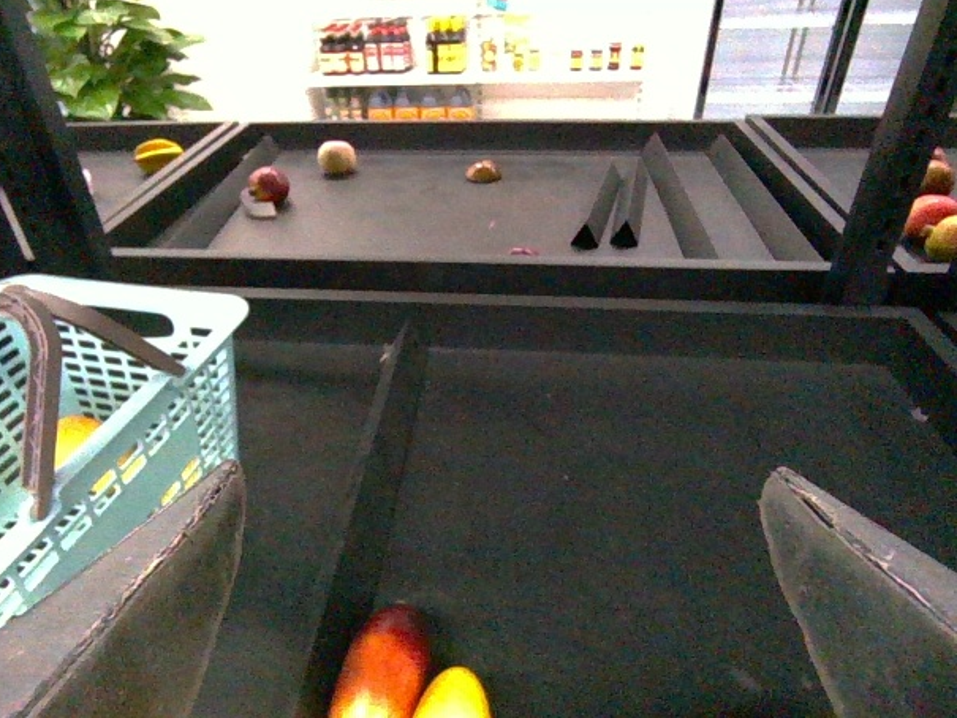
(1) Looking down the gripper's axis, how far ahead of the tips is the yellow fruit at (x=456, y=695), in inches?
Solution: around 7in
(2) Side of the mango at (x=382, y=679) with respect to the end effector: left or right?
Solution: left
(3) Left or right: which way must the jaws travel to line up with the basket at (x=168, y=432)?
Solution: left
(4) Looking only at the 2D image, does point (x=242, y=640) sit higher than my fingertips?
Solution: no
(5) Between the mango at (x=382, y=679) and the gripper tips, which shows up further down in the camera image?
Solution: the mango at (x=382, y=679)
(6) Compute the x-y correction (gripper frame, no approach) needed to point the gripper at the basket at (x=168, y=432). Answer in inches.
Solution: 8in left, 8in down
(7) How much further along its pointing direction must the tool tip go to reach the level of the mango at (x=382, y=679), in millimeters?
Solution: around 182mm
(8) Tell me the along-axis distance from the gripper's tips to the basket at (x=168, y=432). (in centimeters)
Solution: around 29cm
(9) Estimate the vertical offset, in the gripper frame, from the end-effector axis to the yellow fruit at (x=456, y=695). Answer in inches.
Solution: 14in down
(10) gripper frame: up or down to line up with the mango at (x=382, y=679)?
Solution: down
